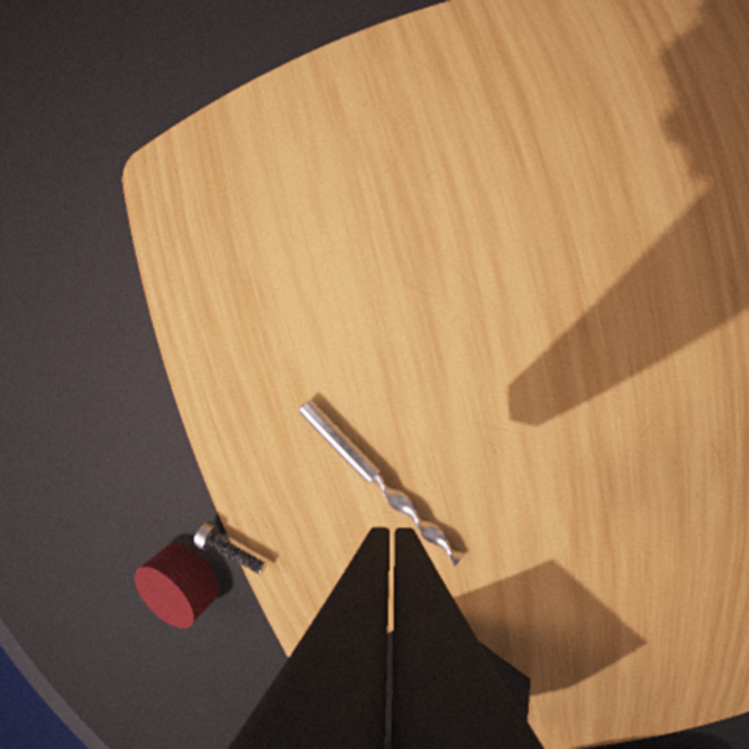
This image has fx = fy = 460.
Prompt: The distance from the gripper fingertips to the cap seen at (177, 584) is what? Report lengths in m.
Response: 0.155

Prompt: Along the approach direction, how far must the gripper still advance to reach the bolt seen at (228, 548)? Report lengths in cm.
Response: 8.3

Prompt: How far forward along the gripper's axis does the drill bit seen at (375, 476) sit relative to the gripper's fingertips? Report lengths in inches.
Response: 2.2

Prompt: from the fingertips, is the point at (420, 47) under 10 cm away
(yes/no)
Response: No.

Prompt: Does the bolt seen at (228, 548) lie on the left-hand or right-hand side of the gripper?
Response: left

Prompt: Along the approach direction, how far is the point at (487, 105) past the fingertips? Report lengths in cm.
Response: 2.2

